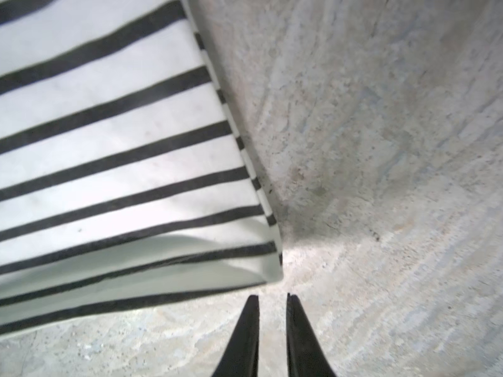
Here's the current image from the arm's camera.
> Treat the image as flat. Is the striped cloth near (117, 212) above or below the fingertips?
above
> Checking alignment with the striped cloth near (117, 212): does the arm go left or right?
left
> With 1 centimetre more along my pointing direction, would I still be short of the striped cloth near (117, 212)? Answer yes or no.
yes
